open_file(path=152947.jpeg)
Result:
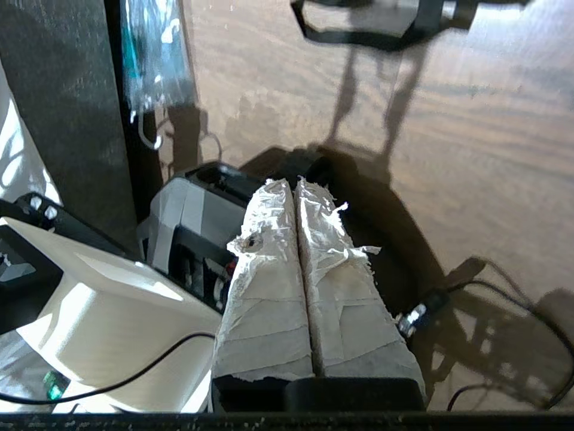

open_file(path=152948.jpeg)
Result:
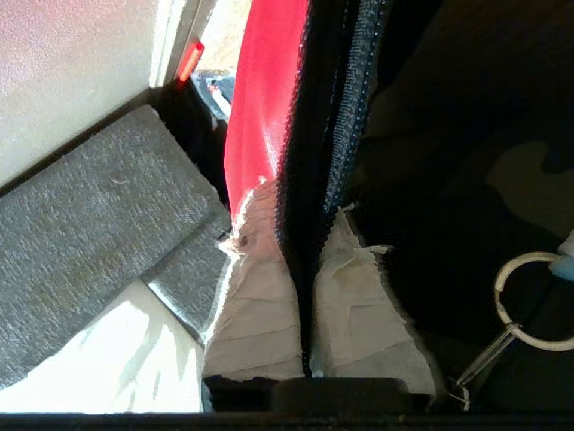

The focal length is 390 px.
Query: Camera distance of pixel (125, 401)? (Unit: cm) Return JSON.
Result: {"estimate_cm": 72.7}
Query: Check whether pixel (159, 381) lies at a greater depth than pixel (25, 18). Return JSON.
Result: {"estimate": true}
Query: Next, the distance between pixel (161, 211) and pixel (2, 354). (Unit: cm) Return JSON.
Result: {"estimate_cm": 35.7}
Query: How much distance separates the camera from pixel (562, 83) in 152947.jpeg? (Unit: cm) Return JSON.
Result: {"estimate_cm": 48.9}
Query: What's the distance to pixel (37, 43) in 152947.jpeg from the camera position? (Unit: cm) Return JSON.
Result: {"estimate_cm": 65.0}
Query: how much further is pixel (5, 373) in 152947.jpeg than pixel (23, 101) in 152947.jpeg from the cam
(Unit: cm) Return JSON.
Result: {"estimate_cm": 21.1}
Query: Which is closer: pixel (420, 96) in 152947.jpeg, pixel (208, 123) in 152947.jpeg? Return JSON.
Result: {"estimate": "pixel (420, 96) in 152947.jpeg"}
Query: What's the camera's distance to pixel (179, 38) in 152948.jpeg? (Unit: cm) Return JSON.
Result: {"estimate_cm": 48.4}
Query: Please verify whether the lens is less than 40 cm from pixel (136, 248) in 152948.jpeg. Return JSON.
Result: {"estimate": false}
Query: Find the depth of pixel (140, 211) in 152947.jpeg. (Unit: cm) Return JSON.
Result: {"estimate_cm": 106.3}
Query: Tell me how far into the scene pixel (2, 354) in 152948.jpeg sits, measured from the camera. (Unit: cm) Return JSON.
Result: {"estimate_cm": 61.2}
